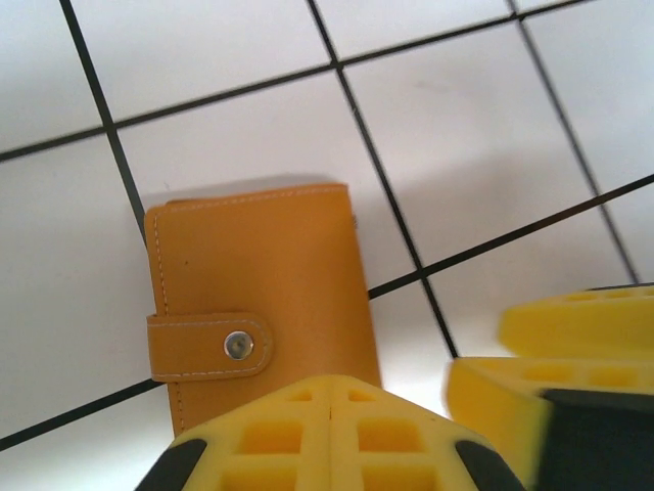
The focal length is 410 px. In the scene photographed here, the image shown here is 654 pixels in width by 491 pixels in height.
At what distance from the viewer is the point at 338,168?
174 millimetres

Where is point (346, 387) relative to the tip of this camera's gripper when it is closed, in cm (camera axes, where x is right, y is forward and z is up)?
(0.3, -1.0, 0.5)

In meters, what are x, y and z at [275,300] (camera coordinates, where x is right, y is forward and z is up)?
(-0.018, 0.143, -0.018)

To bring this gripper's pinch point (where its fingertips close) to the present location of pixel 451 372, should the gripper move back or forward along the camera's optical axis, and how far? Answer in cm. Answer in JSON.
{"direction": "forward", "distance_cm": 2.1}

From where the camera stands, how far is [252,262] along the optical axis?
143mm

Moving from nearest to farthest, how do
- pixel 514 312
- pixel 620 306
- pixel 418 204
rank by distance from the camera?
pixel 620 306
pixel 514 312
pixel 418 204

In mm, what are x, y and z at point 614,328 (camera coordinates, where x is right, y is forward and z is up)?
(96, 133, -27)

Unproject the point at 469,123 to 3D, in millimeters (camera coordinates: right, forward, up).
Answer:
(67, 188, 58)

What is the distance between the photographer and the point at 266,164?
0.17 metres

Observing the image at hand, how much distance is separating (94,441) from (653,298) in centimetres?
19.6

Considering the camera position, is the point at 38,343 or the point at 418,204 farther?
the point at 418,204

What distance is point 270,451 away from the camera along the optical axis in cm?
7.3

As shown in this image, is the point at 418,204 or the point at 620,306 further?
the point at 418,204

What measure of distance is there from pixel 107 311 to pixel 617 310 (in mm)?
179

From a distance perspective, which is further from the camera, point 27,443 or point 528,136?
point 528,136

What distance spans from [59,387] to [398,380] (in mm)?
127

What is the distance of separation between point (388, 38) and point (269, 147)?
7.9 centimetres

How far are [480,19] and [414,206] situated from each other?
103 mm

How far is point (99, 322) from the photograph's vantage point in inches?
5.89

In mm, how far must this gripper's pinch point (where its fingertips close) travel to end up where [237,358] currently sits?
52

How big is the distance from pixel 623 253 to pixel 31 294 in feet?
0.84

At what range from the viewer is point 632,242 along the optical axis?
193 mm

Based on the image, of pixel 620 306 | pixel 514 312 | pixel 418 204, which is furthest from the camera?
pixel 418 204

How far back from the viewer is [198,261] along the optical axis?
0.14 m

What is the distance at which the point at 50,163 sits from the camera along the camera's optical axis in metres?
0.15

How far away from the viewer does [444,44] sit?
0.19 m

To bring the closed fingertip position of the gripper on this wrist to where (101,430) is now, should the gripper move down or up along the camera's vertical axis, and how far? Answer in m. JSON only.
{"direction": "down", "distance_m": 0.032}
